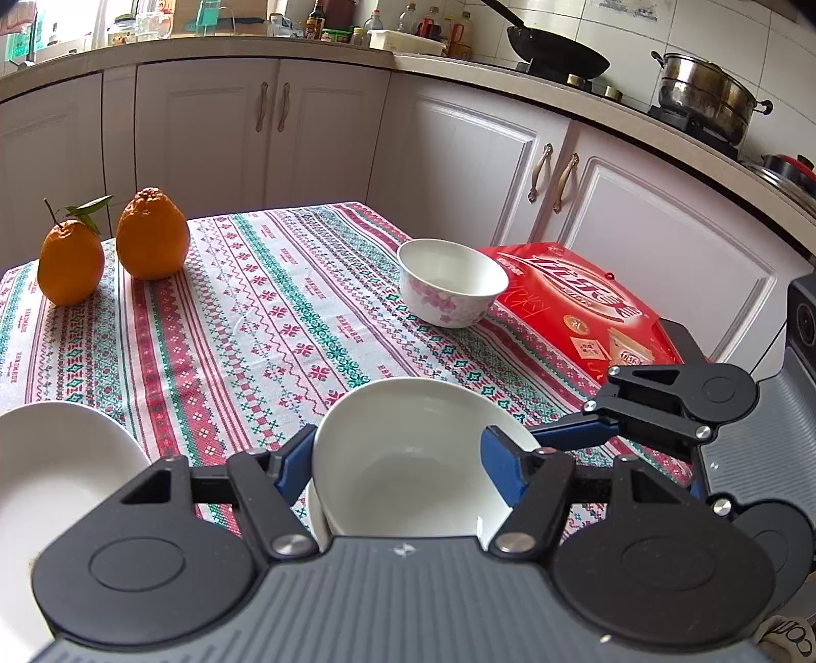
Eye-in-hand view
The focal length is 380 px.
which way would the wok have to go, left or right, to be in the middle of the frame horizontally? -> left
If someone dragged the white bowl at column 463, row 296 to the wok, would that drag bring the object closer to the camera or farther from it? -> farther
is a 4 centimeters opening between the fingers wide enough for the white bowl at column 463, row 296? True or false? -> false
